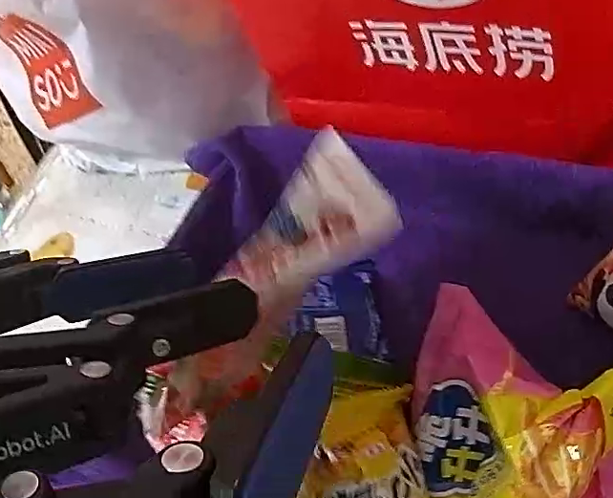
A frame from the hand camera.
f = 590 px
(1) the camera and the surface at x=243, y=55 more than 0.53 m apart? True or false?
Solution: false
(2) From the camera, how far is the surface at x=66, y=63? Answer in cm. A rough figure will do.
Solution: 34 cm
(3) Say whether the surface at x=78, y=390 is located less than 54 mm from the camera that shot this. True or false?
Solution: false
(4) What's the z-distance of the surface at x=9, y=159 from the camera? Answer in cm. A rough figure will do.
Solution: 84 cm
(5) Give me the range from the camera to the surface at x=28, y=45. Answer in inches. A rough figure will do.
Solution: 14 in
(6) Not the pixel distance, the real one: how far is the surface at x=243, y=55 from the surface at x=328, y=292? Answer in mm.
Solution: 160 mm
